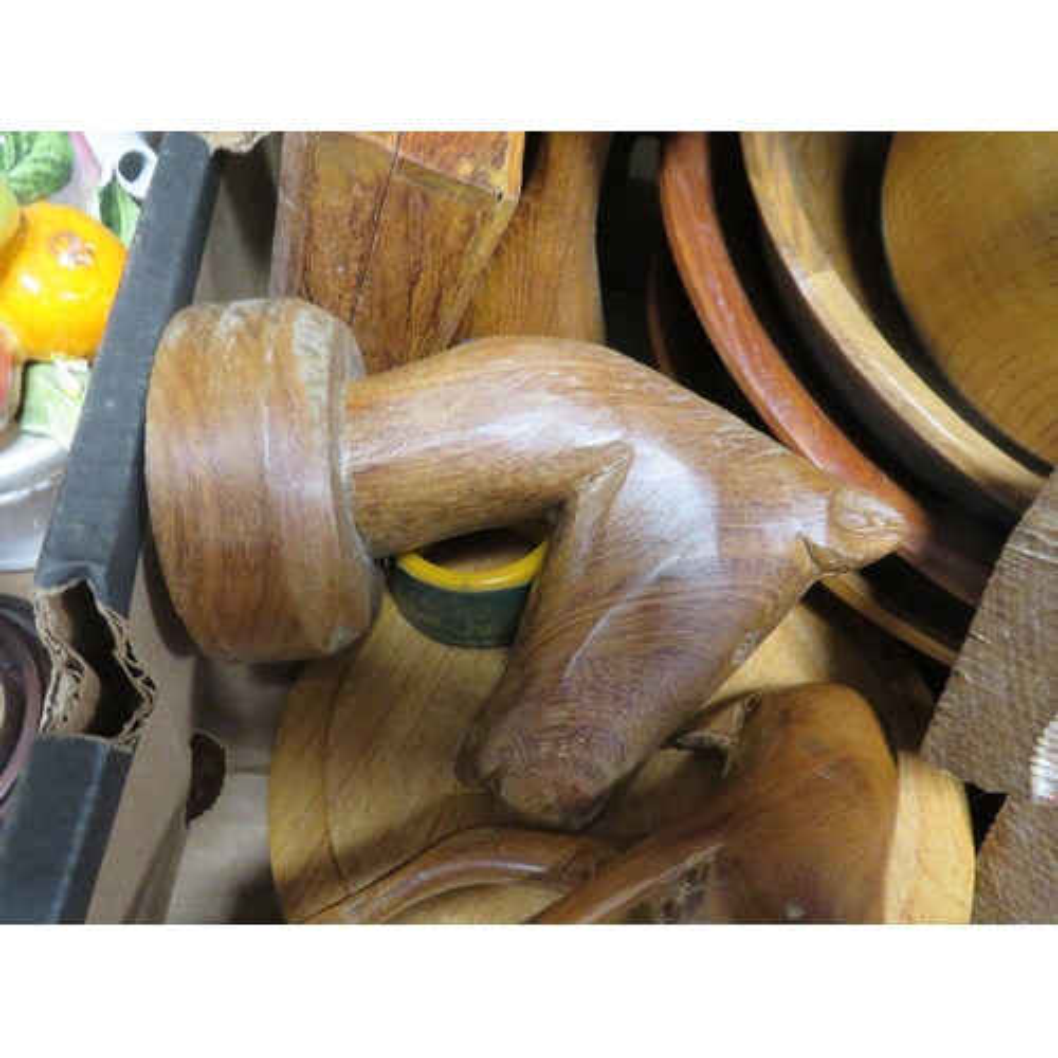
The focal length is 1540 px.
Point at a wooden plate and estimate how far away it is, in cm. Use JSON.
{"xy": [428, 707], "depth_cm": 57.0}
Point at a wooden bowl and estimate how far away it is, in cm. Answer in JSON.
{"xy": [781, 369], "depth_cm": 52.3}
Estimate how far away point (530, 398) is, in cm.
47.8
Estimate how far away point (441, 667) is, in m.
0.58
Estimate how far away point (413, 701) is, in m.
0.57
